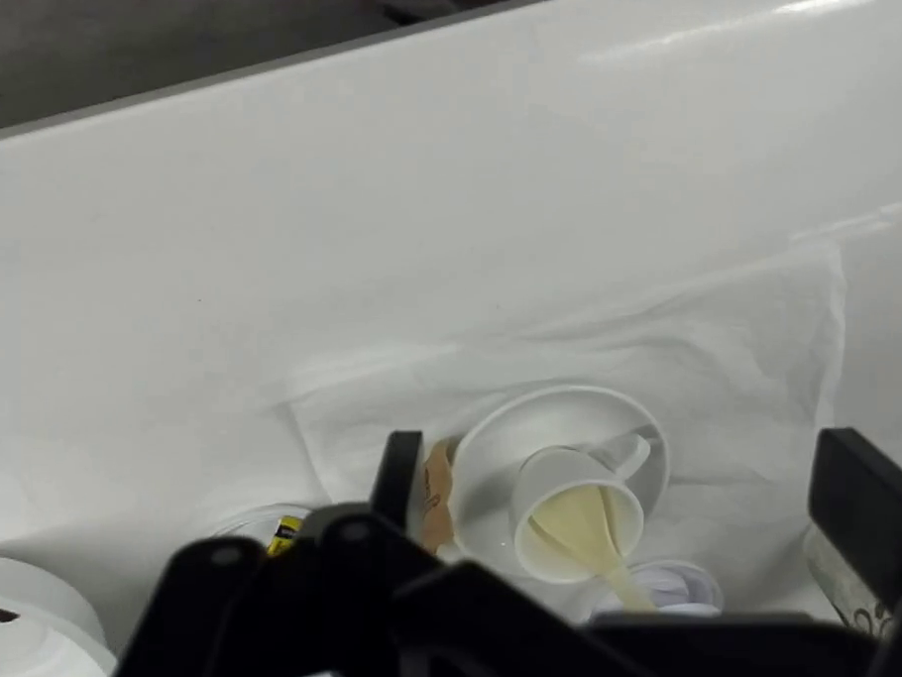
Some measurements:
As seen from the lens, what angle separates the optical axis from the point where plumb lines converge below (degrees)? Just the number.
26
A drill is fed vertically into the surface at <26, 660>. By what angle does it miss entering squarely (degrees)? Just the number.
2
